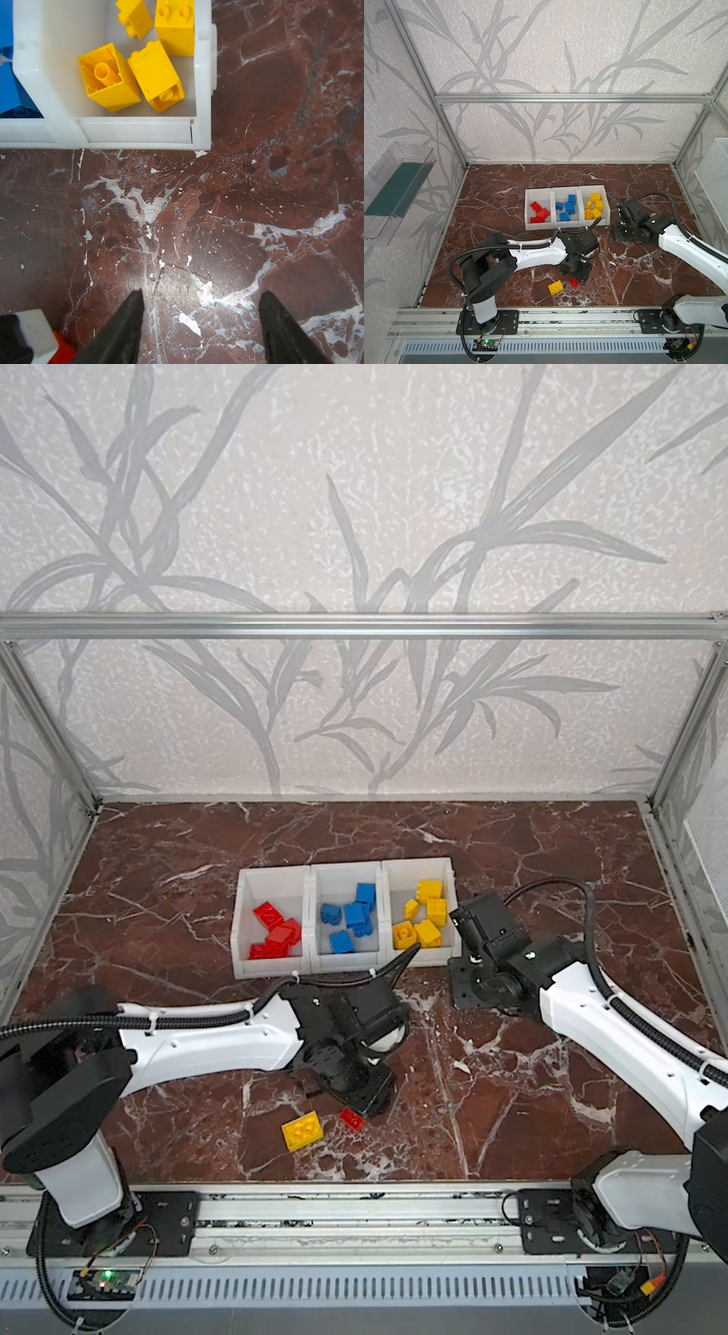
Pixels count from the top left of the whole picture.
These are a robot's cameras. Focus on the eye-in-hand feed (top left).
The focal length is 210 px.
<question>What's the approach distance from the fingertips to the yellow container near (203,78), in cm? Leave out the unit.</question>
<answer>8.0</answer>
